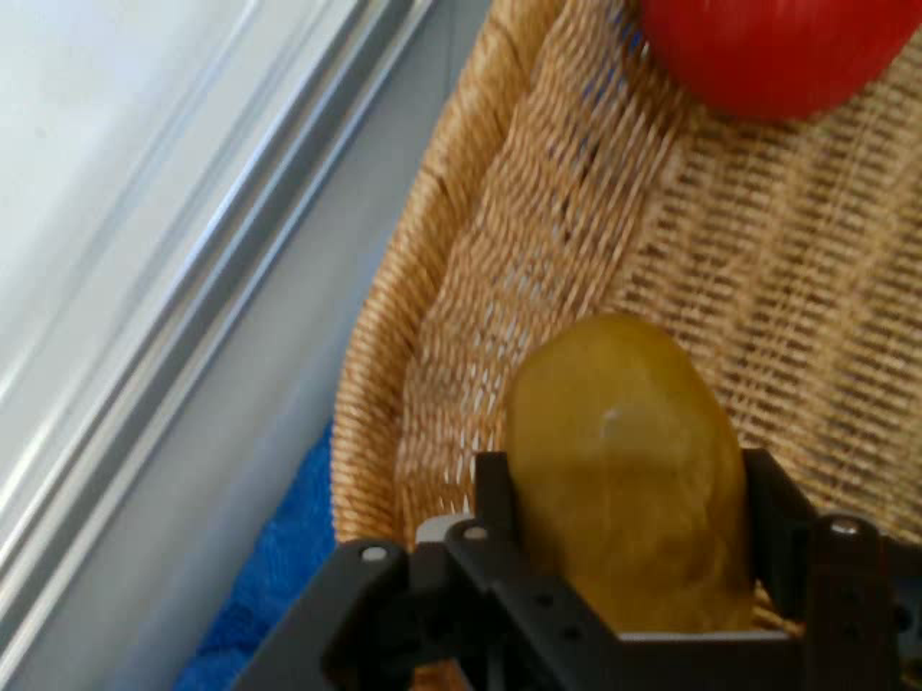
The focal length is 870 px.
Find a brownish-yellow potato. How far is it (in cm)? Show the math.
Location: (625, 464)
Opposite edges: (514, 483), (742, 467)
Span in the image = √((742 - 514)² + (483 - 467)²) = 229 px
Physical span ≈ 4.3 cm
Depth = focal length × physical span / span in the image = 870 × 4.3 / 229 = 16.3 cm
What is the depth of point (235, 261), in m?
0.388
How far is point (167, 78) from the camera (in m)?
0.379
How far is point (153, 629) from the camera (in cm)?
55.5
